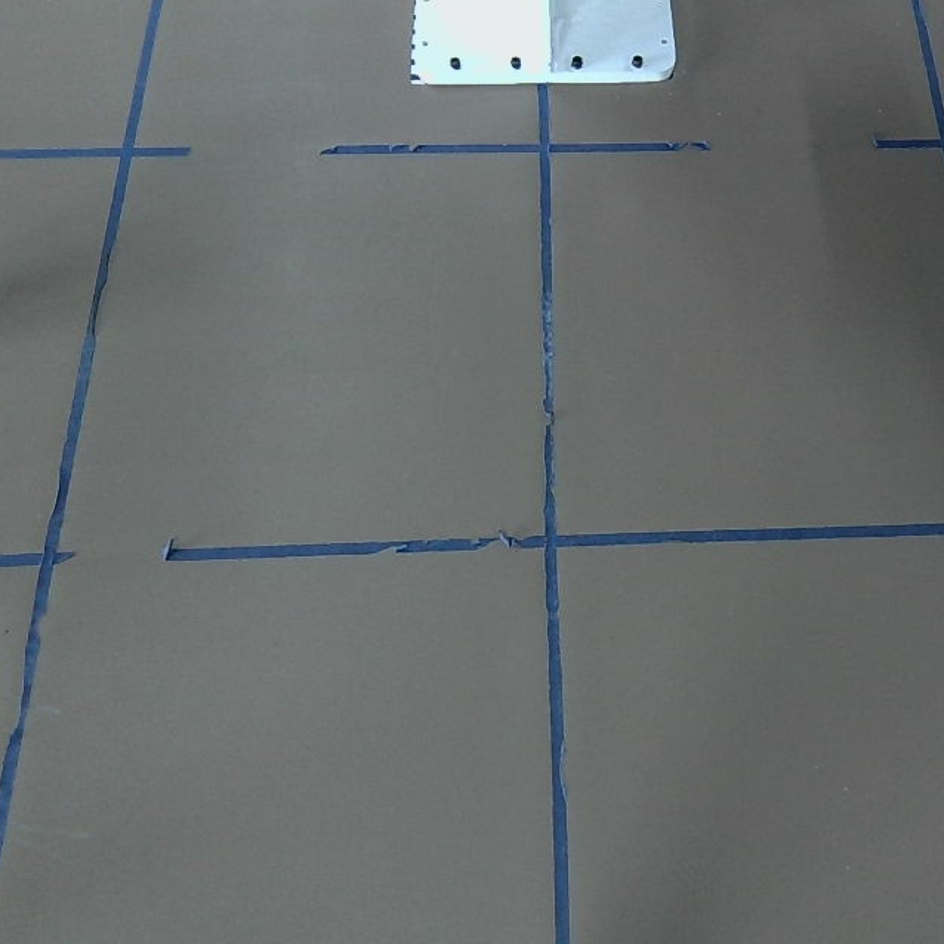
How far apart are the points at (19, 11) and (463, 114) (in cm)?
47.1
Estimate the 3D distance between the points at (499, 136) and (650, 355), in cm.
28.2
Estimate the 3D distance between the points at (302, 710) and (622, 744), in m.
0.244
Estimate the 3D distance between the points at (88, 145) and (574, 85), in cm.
46.9
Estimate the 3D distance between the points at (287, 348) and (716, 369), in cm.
37.8
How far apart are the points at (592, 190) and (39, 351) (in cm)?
51.1
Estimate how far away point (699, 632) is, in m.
0.810
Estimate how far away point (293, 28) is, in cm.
104.6
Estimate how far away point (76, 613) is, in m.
0.796
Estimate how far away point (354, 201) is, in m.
0.960
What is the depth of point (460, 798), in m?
0.755
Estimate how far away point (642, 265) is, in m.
0.950
